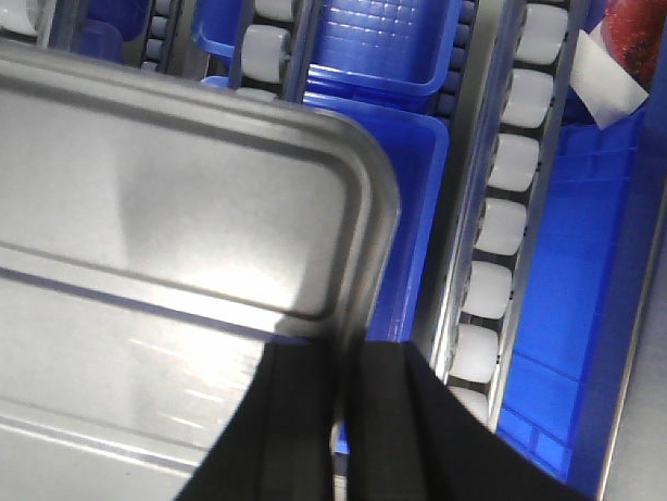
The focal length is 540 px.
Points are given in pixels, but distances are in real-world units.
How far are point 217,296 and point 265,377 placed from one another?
0.033m

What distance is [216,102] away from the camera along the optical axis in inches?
4.62

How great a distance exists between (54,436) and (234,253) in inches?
2.93

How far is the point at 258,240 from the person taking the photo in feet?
0.405

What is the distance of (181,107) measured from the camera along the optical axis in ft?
0.386

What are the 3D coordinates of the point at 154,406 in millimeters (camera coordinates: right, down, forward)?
(-46, 40, 141)

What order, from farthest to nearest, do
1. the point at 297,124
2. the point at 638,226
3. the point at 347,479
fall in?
1. the point at 638,226
2. the point at 297,124
3. the point at 347,479

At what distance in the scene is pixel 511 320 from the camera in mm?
309

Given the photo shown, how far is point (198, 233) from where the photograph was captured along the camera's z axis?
12.5cm

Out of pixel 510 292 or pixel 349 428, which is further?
pixel 510 292

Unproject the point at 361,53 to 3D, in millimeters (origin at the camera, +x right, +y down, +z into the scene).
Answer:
(41, -288, 777)

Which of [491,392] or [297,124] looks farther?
[491,392]

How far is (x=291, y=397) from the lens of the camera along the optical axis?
9.6cm

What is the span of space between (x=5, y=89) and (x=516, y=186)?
0.254 metres

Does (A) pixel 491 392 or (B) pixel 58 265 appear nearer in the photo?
(B) pixel 58 265

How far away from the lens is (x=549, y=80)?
0.983ft

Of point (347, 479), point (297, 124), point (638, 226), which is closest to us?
point (347, 479)

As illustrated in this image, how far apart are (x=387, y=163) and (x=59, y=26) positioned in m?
0.289

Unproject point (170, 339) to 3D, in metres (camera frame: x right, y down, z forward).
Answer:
(-0.041, 0.022, 0.134)

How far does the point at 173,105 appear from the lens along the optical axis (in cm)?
11.8

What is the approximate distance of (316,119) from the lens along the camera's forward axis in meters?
0.116

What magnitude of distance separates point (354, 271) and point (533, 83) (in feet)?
0.754

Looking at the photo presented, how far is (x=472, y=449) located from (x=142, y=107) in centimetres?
9.5
